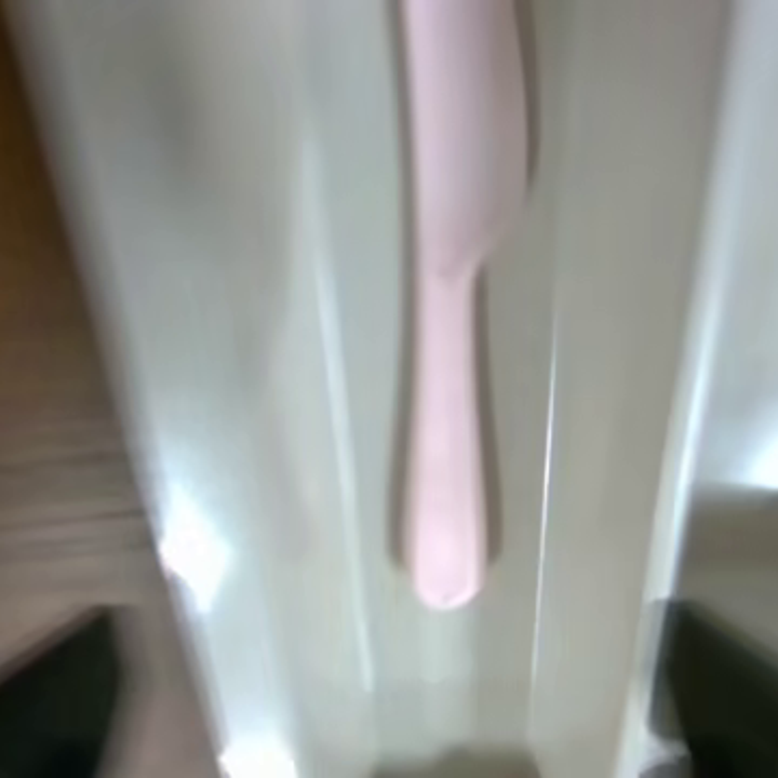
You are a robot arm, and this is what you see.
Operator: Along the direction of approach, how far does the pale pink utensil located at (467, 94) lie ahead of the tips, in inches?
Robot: 3.0 in
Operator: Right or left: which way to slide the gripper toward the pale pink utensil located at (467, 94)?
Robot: Right
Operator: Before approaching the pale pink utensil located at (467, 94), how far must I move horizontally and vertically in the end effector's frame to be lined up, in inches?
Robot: Right by 0.6 in; up by 2.5 in
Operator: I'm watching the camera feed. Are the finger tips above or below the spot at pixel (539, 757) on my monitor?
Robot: Above
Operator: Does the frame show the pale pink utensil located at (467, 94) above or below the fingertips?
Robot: Above
